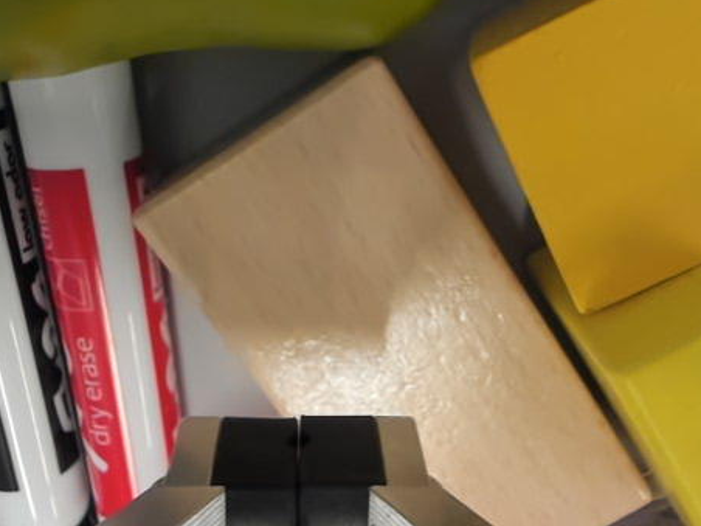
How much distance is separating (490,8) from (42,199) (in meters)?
0.079

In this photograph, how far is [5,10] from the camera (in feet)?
0.260

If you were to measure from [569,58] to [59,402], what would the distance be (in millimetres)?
101

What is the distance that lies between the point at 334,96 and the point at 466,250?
1.22 inches

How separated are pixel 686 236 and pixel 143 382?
0.291 ft

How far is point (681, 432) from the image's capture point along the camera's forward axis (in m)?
0.106

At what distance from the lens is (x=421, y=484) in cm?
9.6

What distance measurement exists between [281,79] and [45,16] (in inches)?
2.11

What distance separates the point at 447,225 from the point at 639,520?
0.235ft

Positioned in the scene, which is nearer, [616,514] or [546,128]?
[546,128]

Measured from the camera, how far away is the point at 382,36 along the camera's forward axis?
108mm

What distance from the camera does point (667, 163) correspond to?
4.16 inches

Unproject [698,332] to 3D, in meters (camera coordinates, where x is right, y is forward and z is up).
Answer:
(0.044, 0.102, -0.009)

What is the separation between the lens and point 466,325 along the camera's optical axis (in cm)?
12.5

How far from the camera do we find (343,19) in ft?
0.333

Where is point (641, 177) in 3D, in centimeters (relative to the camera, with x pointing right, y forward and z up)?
(3.9, 10.6, 1.1)

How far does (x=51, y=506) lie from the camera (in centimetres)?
14.2

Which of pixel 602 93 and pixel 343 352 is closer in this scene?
pixel 602 93

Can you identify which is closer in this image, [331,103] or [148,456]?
[331,103]

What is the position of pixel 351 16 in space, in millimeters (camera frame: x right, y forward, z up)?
(0, 101, 32)

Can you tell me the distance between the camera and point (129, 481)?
0.139 meters
